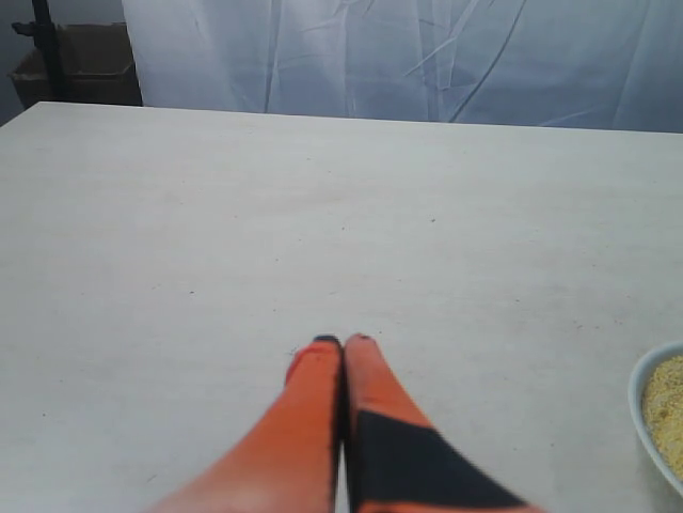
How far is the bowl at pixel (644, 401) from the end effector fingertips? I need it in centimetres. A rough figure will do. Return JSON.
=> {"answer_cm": 25}
